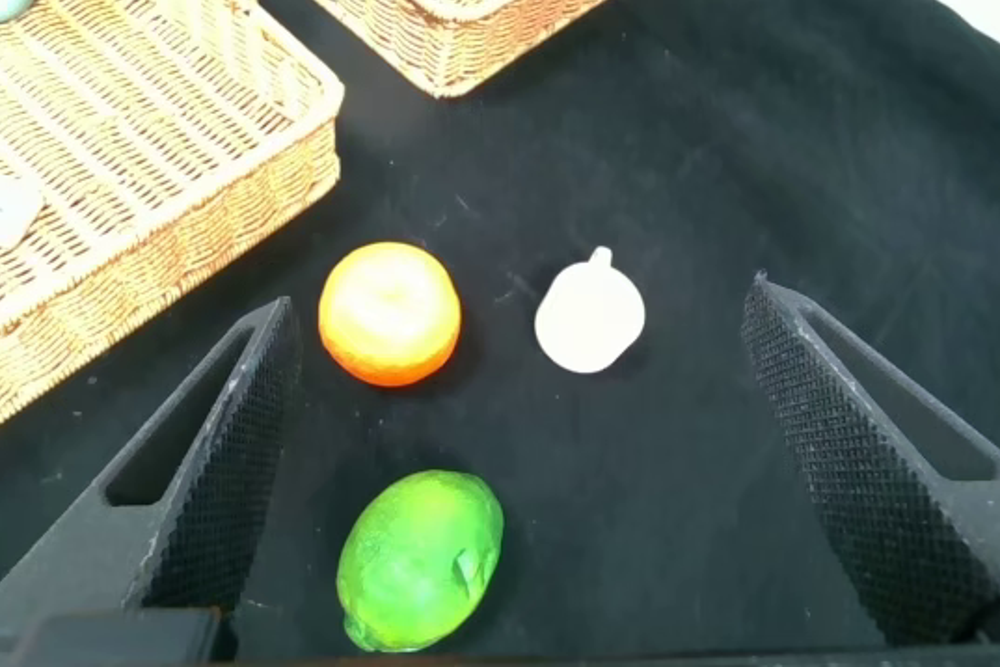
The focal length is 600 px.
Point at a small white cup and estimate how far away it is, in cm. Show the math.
Pixel: (589, 321)
Edge pixels: (542, 348), (634, 285)
Size in pixels = √((634 - 542)² + (348 - 285)²) = 112 px
Real size ≈ 6.2 cm
Distance from the camera = focal length · real size / size in pixels = 600 · 6.2 / 112 = 33.2 cm
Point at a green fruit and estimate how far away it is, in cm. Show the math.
Pixel: (419, 556)
Edge pixels: (339, 561), (496, 561)
Size in pixels = 496 - 339 = 157 px
Real size ≈ 6.6 cm
Distance from the camera = focal length · real size / size in pixels = 600 · 6.6 / 157 = 25.2 cm
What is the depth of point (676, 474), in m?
0.335
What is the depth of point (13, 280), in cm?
31.0
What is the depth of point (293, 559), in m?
0.282
